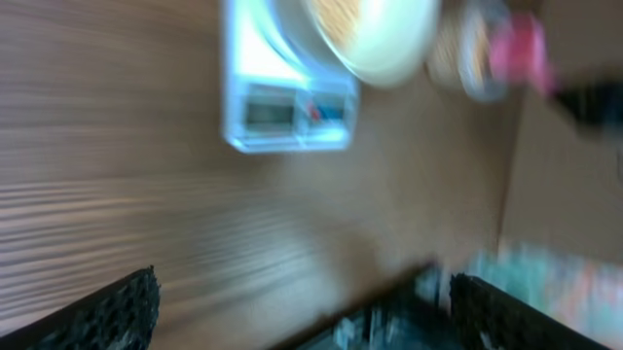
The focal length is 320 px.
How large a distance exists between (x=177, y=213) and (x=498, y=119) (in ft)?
2.340

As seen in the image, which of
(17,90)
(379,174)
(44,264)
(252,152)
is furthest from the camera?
(379,174)

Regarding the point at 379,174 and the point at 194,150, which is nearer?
the point at 194,150

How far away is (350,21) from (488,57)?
0.939 feet

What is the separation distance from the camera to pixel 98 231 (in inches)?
9.23

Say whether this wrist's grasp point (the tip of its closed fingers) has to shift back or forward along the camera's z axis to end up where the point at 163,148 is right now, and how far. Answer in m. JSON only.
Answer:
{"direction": "forward", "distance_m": 0.158}

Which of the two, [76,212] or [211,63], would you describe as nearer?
[76,212]

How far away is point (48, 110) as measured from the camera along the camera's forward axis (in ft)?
0.664

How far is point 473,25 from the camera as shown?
0.433 meters

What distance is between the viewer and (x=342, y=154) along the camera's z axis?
0.392 meters

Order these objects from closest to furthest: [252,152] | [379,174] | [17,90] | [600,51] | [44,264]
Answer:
[17,90] → [44,264] → [252,152] → [379,174] → [600,51]

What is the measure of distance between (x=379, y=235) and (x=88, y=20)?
1.375ft

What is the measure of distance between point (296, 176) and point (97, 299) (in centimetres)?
28.3

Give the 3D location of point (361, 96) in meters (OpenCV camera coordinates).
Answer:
(0.062, -0.099, 0.396)

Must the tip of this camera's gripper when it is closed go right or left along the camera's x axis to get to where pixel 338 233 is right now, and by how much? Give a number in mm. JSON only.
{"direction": "right", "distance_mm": 35}

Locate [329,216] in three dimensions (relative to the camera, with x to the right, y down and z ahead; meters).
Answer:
(0.021, 0.051, 0.399)

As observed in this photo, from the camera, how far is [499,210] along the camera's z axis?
832 mm

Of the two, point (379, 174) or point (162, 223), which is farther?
point (379, 174)

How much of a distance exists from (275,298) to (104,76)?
0.278 metres

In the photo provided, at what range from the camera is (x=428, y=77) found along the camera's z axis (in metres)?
0.489

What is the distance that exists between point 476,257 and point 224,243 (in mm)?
698

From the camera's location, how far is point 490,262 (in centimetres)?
85.9

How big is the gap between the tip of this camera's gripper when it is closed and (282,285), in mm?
291

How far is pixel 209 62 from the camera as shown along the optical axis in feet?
0.869

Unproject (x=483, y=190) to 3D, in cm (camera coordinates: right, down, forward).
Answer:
(39.5, 3.3, 72.7)

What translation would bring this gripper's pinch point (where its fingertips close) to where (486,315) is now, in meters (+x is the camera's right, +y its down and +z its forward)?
(0.046, 0.003, -0.014)

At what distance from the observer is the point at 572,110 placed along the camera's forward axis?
0.399 m
